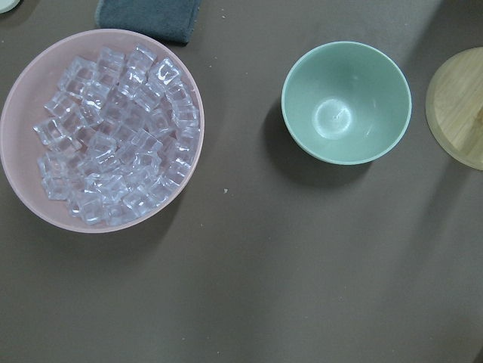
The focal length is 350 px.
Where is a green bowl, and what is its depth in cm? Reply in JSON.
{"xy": [346, 103], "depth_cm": 40.9}
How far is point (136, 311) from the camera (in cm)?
39.5
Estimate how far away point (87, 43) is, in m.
0.347
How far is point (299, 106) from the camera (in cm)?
39.6
